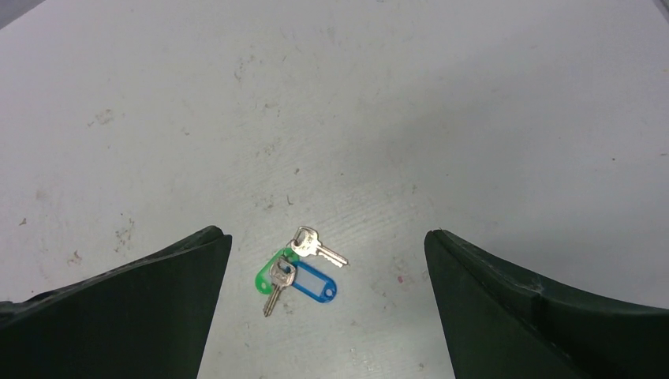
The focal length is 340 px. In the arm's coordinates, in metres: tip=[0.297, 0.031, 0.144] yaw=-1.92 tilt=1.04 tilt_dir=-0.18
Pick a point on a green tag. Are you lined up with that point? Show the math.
Green tag: pixel (266, 277)
Where the gripper would land if lowered vertically: (375, 235)
Offset right in the image ≈ -0.099 m
Offset up in the image ≈ -0.037 m
Image right, in the arm's axes = (cos(yaw), sin(yaw)) = (cos(-1.92), sin(-1.92)) = (-0.342, -0.940)
Image up, in the arm's axes = (-sin(yaw), cos(yaw)) = (0.940, -0.342)
Move = offset right * image right + offset up * image up = -0.099 * (-0.342, -0.940) + (-0.037) * (0.940, -0.342) = (-0.001, 0.106) m
New position = tip + move = (0.297, 0.031) + (-0.001, 0.106) = (0.296, 0.137) m
Distance to move = sqrt((-0.001)^2 + 0.106^2) = 0.106 m
Lined up (within 0.02 m)? 0.106 >= 0.02, so no
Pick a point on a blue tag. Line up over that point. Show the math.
Blue tag: pixel (318, 284)
Where the gripper would land if lowered vertically: (375, 235)
Offset right in the image ≈ -0.050 m
Offset up in the image ≈ -0.042 m
Image right, in the arm's axes = (cos(yaw), sin(yaw)) = (cos(-1.92), sin(-1.92)) = (-0.342, -0.940)
Image up, in the arm's axes = (-sin(yaw), cos(yaw)) = (0.940, -0.342)
Move = offset right * image right + offset up * image up = -0.050 * (-0.342, -0.940) + (-0.042) * (0.940, -0.342) = (-0.022, 0.061) m
New position = tip + move = (0.297, 0.031) + (-0.022, 0.061) = (0.275, 0.092) m
Distance to move = sqrt((-0.022)^2 + 0.061^2) = 0.065 m
Lined up to begin with (within 0.02 m)? 0.065 >= 0.02, so no
